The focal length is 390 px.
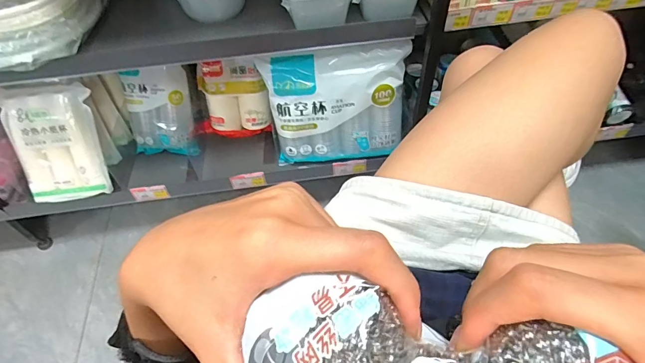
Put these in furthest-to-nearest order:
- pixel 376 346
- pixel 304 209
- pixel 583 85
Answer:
1. pixel 583 85
2. pixel 304 209
3. pixel 376 346

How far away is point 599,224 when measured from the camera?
2.931 ft

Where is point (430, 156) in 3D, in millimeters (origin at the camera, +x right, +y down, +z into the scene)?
(106, -25, 387)

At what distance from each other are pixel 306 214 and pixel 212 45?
1.934 ft

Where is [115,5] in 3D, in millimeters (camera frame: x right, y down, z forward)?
(-386, -327, 731)

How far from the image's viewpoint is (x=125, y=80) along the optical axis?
2.650ft

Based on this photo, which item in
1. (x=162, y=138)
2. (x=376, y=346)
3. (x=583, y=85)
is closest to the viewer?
(x=376, y=346)

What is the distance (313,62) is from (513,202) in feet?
1.509

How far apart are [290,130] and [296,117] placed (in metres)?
0.036

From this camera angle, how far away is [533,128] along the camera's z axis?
0.363 meters

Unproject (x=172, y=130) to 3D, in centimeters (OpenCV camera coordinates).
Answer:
(-32.6, -11.0, 85.4)

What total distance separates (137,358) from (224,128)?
73.3 cm

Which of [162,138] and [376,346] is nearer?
[376,346]

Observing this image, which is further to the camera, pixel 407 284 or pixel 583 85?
pixel 583 85

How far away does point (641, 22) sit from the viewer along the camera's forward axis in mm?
871

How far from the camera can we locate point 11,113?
28.97 inches

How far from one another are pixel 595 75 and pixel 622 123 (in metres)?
0.597

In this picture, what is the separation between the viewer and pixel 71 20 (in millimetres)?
618

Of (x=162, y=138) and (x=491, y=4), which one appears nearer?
(x=491, y=4)

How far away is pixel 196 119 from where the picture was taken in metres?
0.911

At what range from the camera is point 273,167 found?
0.863 meters

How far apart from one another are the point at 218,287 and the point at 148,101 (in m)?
0.772

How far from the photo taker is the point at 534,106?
360 mm
